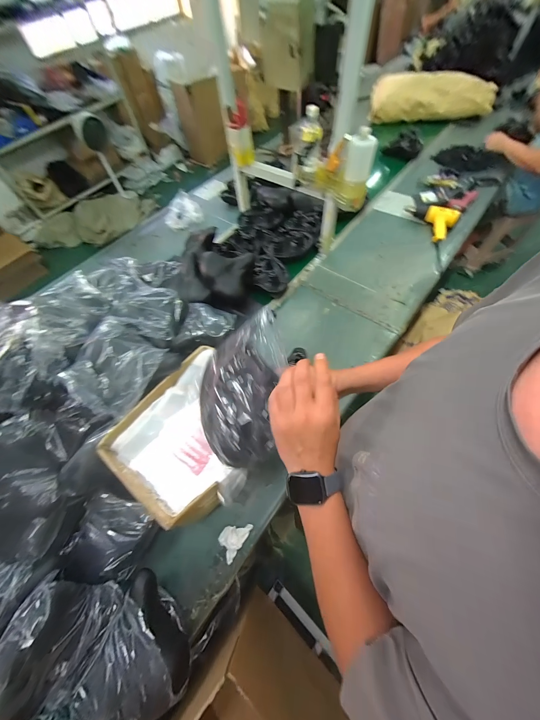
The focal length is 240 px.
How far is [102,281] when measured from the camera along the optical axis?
933 mm

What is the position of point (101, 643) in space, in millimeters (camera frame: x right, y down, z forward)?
(-389, 655, 561)

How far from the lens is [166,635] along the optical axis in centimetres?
56.5

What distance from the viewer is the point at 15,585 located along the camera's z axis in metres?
0.545

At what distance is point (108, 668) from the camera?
0.535 metres

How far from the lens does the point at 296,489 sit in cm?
30.9

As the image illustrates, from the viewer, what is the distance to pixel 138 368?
2.219 ft

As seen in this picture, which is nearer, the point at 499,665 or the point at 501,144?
the point at 499,665

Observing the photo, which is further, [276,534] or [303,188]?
[276,534]

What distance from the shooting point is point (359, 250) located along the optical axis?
126.8cm

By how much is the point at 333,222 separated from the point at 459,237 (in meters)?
0.743

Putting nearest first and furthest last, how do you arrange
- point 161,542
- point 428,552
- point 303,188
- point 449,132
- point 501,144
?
point 428,552, point 161,542, point 303,188, point 501,144, point 449,132

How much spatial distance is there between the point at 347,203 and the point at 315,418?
104.5 centimetres

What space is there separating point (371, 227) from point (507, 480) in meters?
1.502

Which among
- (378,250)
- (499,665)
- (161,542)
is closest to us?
(499,665)

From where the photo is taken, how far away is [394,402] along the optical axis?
309mm

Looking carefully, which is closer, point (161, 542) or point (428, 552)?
point (428, 552)

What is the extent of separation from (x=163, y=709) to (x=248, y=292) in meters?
1.207

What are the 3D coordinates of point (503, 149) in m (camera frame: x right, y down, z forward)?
(1.530, -1.380, 1.590)

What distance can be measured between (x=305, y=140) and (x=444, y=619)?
4.085ft

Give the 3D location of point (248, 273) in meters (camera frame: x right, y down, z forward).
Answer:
(-0.096, -0.392, 1.094)

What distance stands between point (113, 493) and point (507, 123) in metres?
3.187

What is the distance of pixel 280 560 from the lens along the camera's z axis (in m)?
1.240
